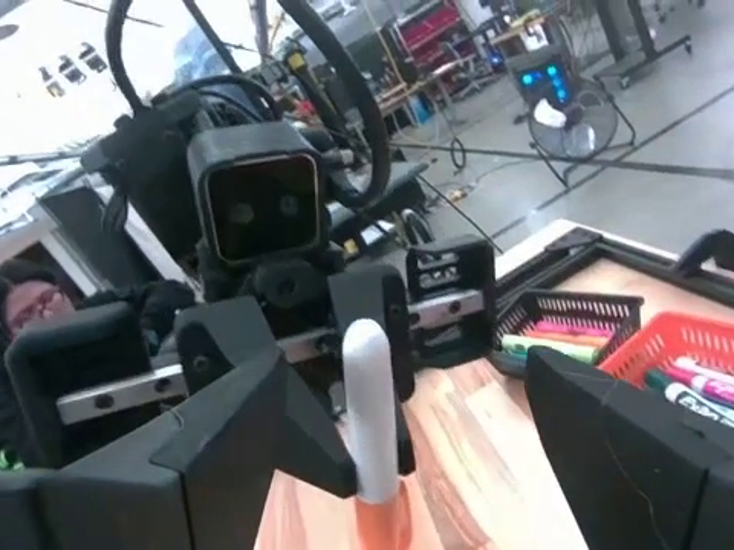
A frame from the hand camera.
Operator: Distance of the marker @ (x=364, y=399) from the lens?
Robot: 11 centimetres from the camera.
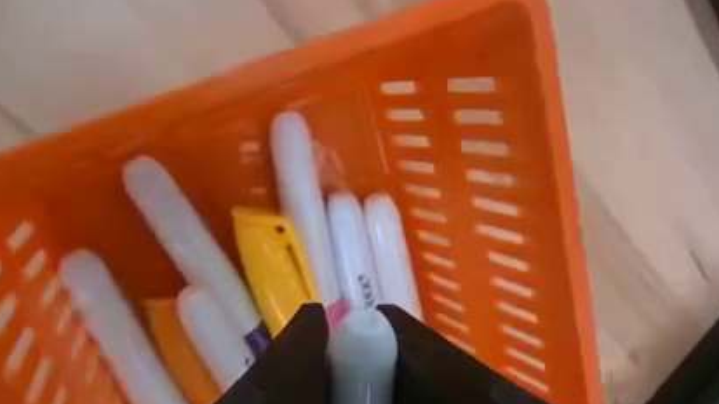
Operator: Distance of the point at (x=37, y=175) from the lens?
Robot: 8 centimetres from the camera.
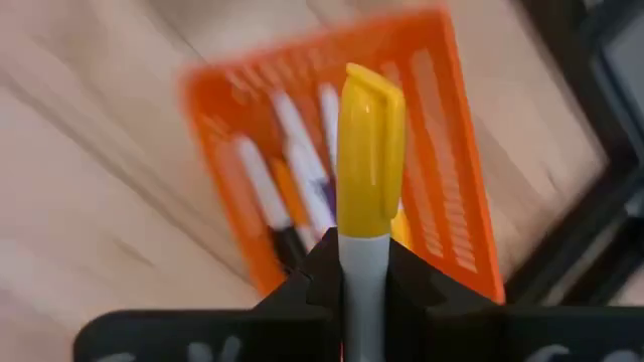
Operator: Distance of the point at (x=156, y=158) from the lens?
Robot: 17 centimetres from the camera.
